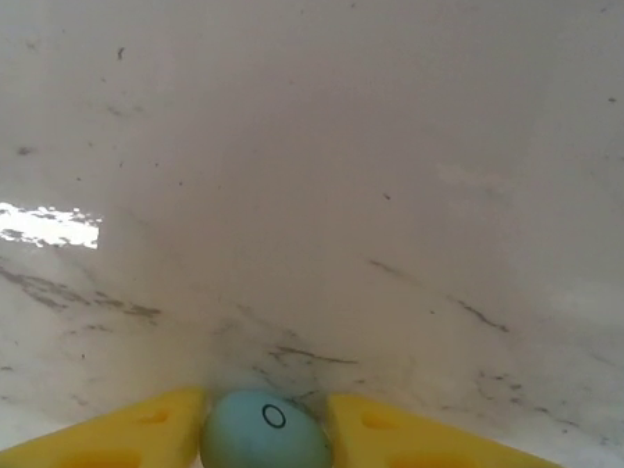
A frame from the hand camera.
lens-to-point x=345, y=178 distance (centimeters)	7.5
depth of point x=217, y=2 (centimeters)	6.4
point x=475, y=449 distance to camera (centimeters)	7.3
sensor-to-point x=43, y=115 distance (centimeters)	6.9
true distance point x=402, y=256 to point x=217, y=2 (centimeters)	4.3
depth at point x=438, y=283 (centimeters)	8.4
